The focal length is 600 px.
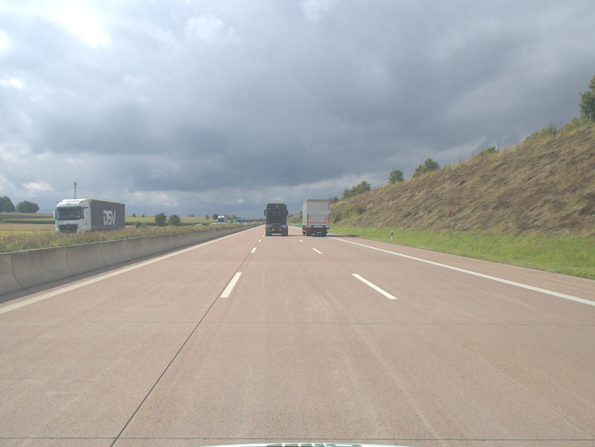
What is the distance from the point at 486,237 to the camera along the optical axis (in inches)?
1534

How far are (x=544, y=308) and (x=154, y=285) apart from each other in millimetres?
8588

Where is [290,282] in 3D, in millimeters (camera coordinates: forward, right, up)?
(15360, -191, -1428)

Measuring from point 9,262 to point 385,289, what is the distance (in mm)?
8399

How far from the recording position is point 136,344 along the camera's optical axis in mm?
7602

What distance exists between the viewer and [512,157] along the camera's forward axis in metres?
61.1

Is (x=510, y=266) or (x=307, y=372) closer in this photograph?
(x=307, y=372)

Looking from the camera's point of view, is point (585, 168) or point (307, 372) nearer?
point (307, 372)

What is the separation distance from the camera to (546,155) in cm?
5088

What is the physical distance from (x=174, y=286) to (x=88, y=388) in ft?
28.9

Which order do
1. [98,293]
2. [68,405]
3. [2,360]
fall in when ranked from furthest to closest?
[98,293] > [2,360] > [68,405]

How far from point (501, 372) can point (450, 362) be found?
636 millimetres

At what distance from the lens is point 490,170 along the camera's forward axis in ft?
203

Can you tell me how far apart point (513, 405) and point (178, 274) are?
13355mm

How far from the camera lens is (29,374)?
19.4 feet

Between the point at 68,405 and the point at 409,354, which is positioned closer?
the point at 68,405

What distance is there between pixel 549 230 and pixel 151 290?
2493 cm

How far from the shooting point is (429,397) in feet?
17.5

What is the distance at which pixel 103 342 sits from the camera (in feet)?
24.6

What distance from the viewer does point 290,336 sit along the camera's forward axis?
8068mm

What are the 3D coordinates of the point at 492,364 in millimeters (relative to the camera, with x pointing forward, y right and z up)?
(6525, 2096, -1448)

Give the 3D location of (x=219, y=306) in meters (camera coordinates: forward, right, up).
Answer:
(10.95, -1.43, -1.43)

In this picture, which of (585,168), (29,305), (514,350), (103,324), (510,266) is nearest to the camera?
(514,350)
